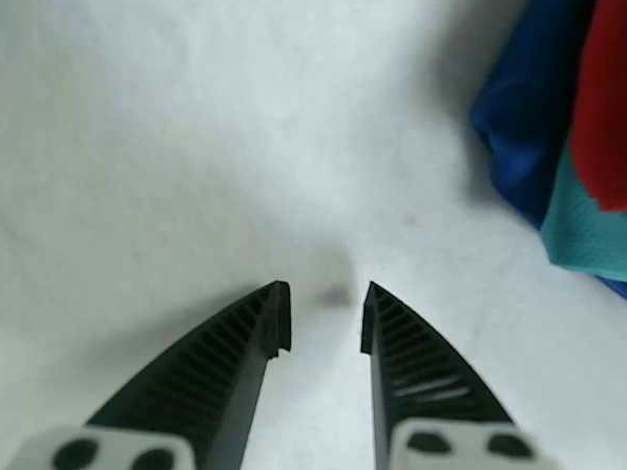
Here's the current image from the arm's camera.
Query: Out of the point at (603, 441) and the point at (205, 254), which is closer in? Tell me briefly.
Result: The point at (205, 254) is closer to the camera.
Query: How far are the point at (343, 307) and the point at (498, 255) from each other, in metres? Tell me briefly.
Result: Somewhere around 0.047 meters.
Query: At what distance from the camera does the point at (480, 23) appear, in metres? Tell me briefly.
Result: It's about 0.130 meters away.
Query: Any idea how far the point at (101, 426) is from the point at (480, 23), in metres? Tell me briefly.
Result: Around 0.131 meters.
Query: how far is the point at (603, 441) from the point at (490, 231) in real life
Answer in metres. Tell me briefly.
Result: approx 0.077 meters
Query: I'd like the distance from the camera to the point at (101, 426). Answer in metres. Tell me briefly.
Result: The camera is 0.080 meters from the point at (101, 426).
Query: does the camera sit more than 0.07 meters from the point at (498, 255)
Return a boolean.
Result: True
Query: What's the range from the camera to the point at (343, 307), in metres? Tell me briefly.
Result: Looks like 0.128 meters.
